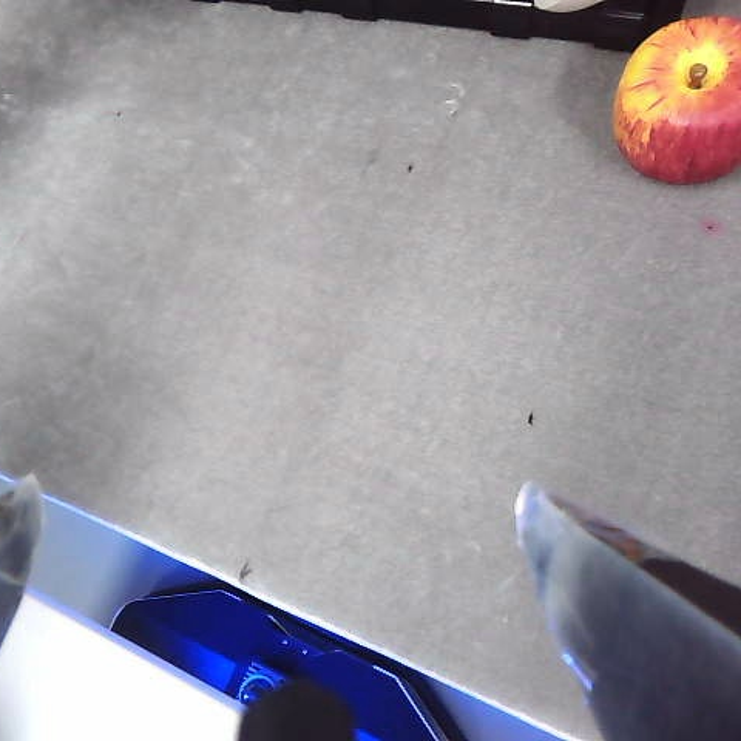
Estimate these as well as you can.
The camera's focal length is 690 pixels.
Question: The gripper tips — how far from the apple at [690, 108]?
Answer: 313 mm

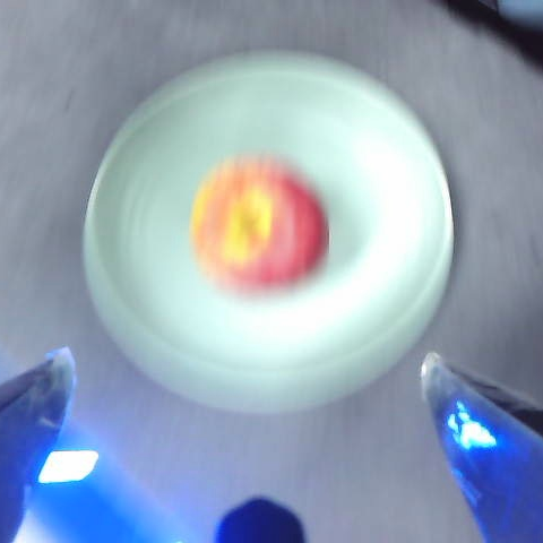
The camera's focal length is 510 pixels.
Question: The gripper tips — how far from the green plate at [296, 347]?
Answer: 159 mm

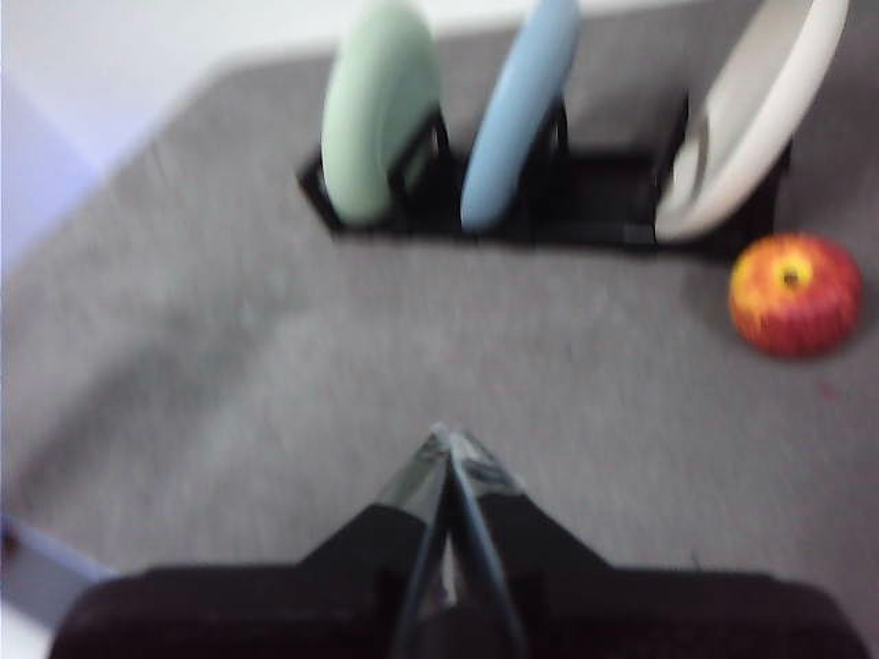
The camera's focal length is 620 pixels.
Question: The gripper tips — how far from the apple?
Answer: 314 mm

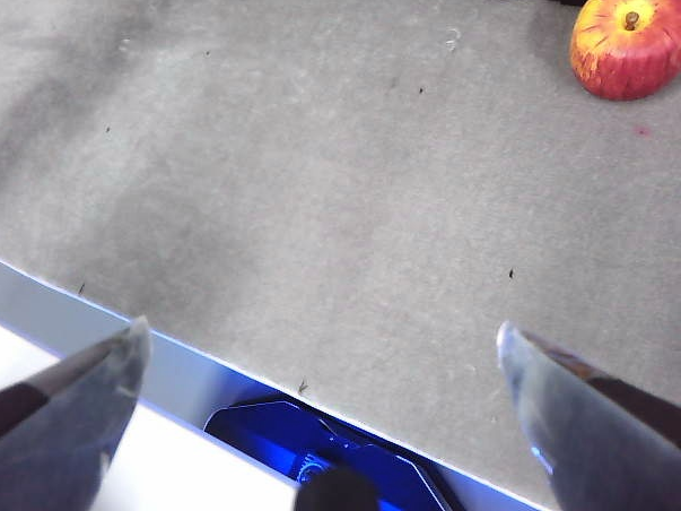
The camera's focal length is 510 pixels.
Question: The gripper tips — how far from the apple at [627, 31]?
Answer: 317 mm

